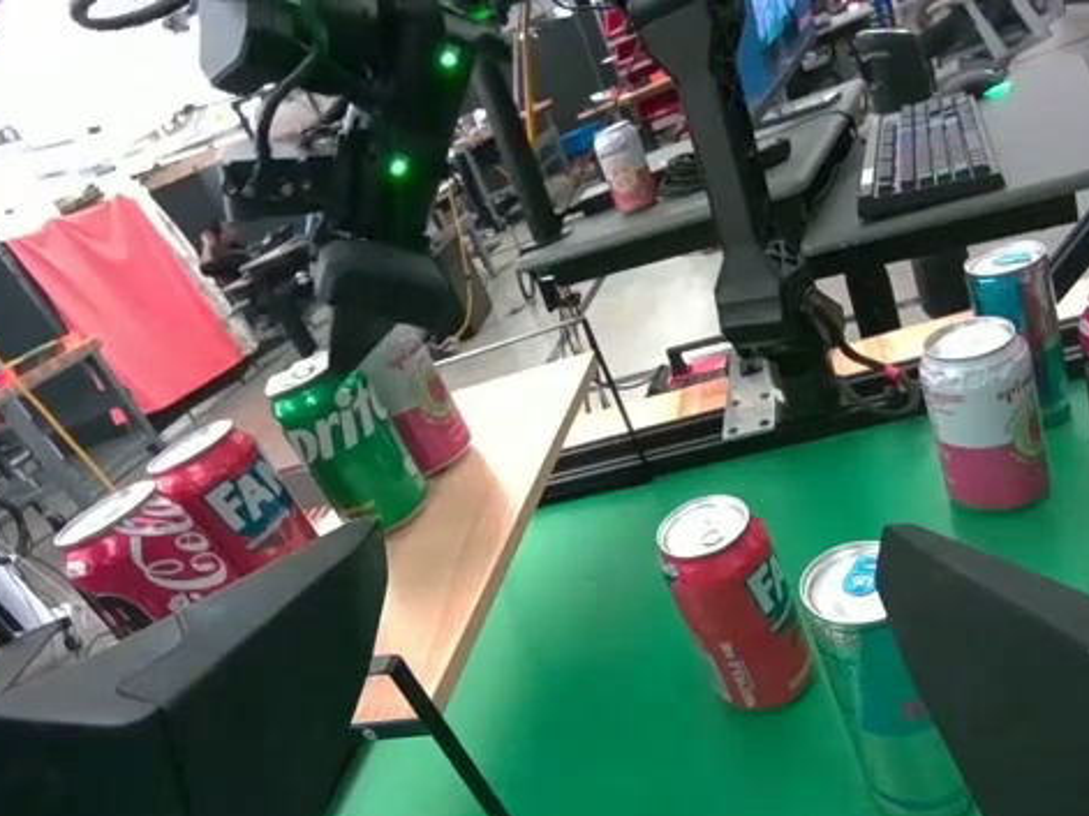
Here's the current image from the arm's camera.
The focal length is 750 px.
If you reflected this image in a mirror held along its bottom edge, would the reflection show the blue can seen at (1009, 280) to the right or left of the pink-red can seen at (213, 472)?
Right.
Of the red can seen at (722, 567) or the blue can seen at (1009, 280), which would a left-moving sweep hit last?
The red can.
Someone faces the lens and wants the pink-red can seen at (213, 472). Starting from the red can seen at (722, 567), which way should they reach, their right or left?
Right.
